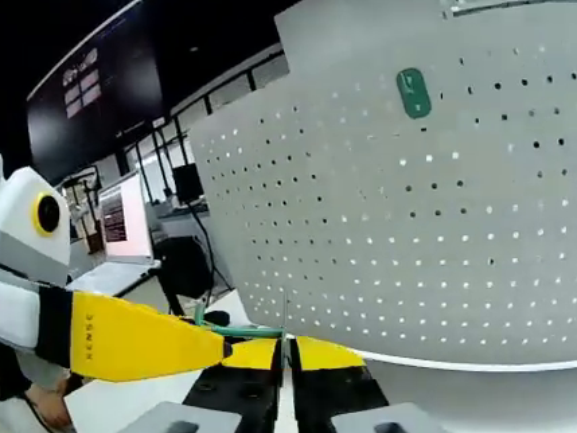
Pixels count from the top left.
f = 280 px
The distance between the lens and the point at [328, 373] is 77 mm.
Looking through the camera, the point at [495, 75] is about 164 mm away.
Of the point at [172, 156] and the point at [457, 3], the one sitting further away is the point at [172, 156].
Comparing the point at [261, 350] and the point at [421, 335], the smaller distance from the camera belongs to the point at [261, 350].
